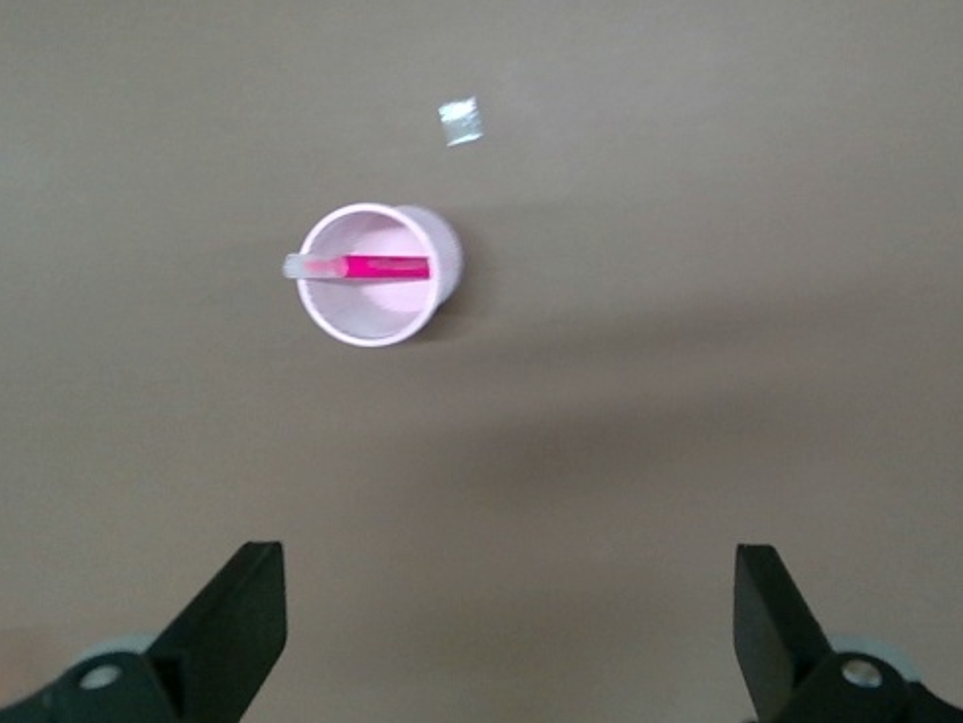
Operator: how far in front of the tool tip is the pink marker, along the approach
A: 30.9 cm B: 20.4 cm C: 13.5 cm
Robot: A
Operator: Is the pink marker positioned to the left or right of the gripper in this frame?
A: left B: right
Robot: A
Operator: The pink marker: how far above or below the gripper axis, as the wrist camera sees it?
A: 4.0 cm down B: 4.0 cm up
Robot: B
